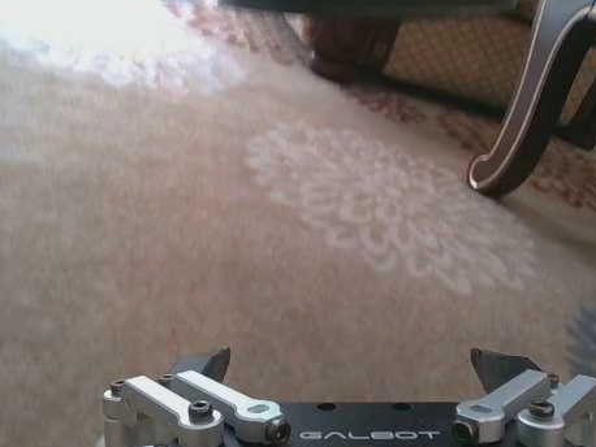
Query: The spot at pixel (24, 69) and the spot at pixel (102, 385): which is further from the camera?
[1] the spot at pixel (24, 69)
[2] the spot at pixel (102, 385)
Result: 1
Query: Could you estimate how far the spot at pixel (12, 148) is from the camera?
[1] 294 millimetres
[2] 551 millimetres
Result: 2
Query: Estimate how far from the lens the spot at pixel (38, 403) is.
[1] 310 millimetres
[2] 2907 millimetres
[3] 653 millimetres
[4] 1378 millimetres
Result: 1
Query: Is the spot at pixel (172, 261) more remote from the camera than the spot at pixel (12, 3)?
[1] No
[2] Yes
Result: 1
